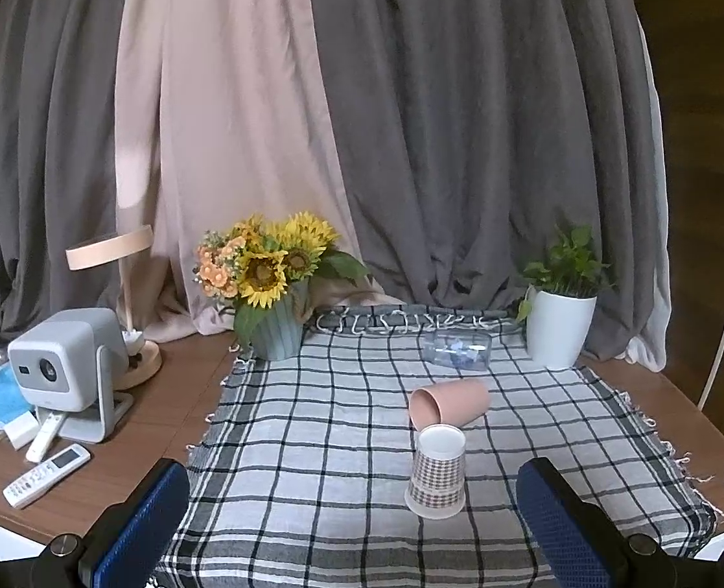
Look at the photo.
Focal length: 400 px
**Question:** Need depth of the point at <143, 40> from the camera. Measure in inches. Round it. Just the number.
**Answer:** 25

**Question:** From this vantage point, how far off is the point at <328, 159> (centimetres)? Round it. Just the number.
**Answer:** 82

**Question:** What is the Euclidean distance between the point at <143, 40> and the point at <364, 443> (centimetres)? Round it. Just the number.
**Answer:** 91

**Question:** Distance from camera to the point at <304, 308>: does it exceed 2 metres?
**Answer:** No

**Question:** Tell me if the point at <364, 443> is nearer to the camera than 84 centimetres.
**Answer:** Yes

